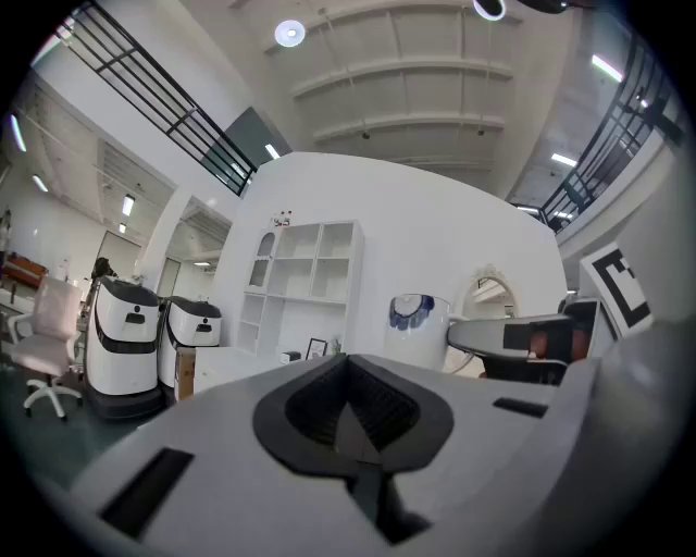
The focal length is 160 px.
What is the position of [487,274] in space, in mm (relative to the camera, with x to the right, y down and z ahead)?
(1051, -11, 1027)

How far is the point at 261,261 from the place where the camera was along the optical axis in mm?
1401

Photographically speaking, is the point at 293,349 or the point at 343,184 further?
the point at 343,184

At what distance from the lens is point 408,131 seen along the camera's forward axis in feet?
11.85

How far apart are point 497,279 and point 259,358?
1954 millimetres

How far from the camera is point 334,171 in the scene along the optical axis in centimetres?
191.7

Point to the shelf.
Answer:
[305,265]

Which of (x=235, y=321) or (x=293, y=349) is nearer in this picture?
(x=293, y=349)

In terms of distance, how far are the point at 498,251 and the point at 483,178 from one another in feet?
16.34

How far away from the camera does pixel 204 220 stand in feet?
7.48

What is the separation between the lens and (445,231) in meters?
1.29

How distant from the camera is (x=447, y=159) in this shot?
156.18 inches

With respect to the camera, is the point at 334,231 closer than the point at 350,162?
Yes

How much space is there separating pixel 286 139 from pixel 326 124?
1594mm

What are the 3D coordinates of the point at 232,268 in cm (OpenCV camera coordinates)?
(-153.4, -10.6, 190.2)

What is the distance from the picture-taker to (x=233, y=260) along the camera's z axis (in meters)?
1.94

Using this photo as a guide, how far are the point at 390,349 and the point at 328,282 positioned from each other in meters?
1.27

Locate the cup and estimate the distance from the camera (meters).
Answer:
[419, 331], 0.155 meters

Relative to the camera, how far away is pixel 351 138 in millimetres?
4156
